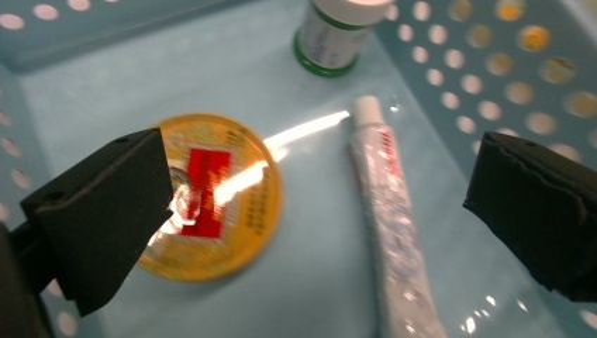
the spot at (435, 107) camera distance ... 170 mm.
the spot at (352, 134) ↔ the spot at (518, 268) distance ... 113 mm.
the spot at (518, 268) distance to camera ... 160 mm.
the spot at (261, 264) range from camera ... 144 mm.
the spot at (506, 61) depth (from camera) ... 127 mm.
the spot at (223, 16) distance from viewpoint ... 180 mm.
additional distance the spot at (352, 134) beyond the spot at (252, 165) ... 25 mm.
